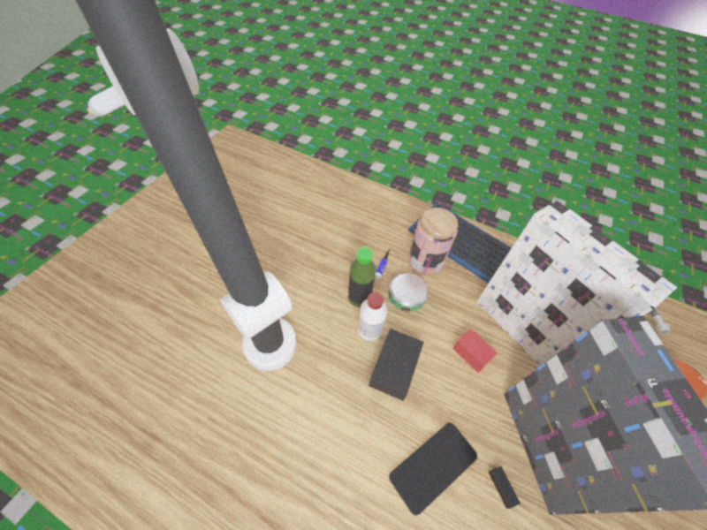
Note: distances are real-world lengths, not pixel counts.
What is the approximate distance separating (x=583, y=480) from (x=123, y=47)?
73.4 cm

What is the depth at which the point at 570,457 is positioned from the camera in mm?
522

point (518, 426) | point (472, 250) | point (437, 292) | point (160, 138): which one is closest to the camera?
point (160, 138)

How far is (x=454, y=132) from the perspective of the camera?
92.00 inches

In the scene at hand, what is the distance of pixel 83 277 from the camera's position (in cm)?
80.0

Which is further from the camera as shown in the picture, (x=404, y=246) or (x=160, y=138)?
(x=404, y=246)

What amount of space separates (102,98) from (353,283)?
1.644 feet

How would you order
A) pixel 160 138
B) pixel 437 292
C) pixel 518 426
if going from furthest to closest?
pixel 437 292 → pixel 518 426 → pixel 160 138

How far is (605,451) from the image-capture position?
1.495 ft

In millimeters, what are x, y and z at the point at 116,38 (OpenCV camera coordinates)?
(-199, -190, 302)

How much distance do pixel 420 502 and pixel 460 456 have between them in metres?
0.103

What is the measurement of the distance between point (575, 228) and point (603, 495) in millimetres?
372

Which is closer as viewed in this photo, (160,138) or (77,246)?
(160,138)

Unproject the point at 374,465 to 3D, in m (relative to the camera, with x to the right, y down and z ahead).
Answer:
(0.036, 0.342, 0.615)

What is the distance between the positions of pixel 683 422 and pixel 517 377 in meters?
0.348

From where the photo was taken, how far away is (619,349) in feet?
1.383

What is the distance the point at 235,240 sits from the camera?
18.39 inches

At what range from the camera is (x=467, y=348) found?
2.309 ft

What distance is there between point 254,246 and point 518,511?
0.737 meters

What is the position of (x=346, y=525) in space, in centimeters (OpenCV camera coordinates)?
(-1.0, 40.9, 56.5)

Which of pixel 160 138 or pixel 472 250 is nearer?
pixel 160 138

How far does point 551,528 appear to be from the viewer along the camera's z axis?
57.5 cm

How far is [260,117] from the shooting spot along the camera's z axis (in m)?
2.326
